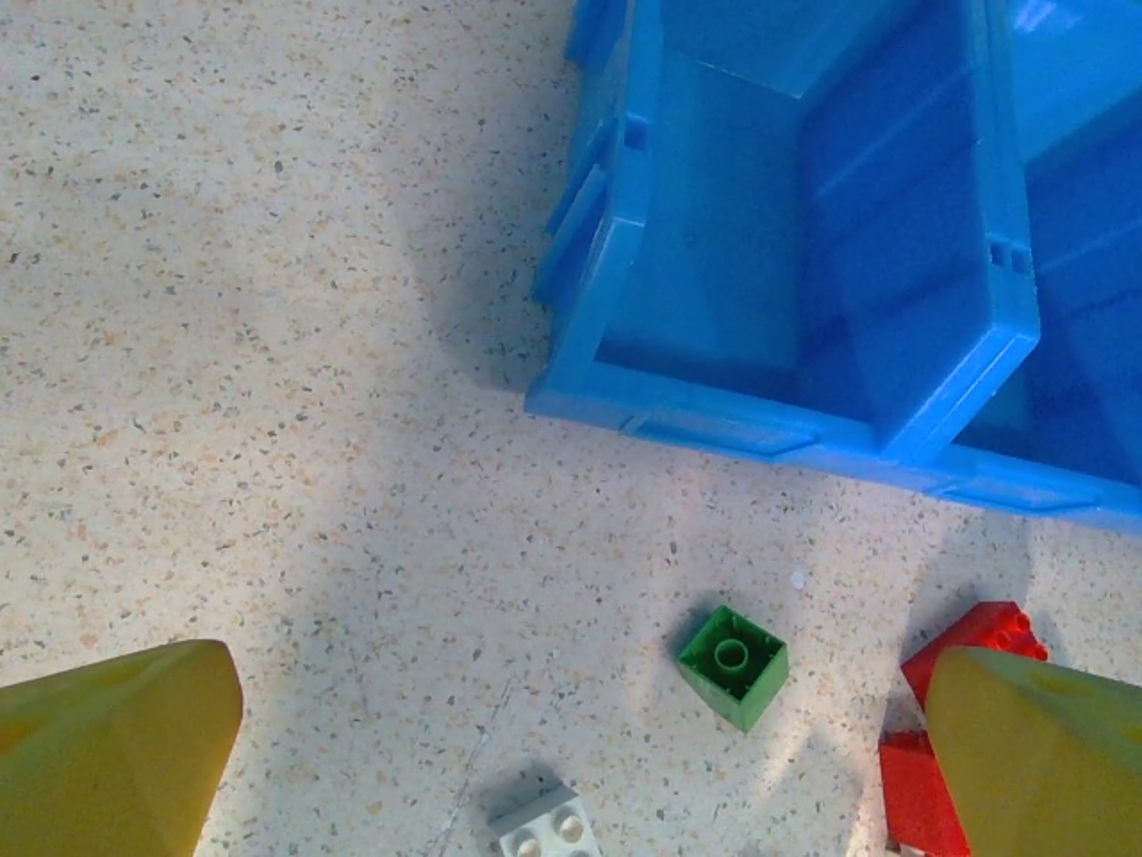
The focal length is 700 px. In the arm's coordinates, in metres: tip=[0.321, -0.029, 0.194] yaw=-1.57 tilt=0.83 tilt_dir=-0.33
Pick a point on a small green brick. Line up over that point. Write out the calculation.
Small green brick: pixel (736, 665)
Where the gripper would land: (418, 657)
Error right in the picture ≈ 0.125 m
Error up in the picture ≈ -0.003 m
Picture right, in the arm's axes = (cos(yaw), sin(yaw)) = (cos(-1.57), sin(-1.57)) = (0.001, -1.000)
Picture up, in the arm's axes = (-sin(yaw), cos(yaw)) = (1.000, 0.001)
Move = error right × picture right + error up × picture up = 0.125 × (0.001, -1.000) + (-0.003) × (1.000, 0.001) = (-0.003, -0.125) m
New position = tip + move = (0.321, -0.029) + (-0.003, -0.125) = (0.318, -0.154) m
Distance to move = √((-0.003)² + (-0.125)²) = 0.125 m
Lined up before moving (within 0.02 m)? 0.125 ≥ 0.02, so no
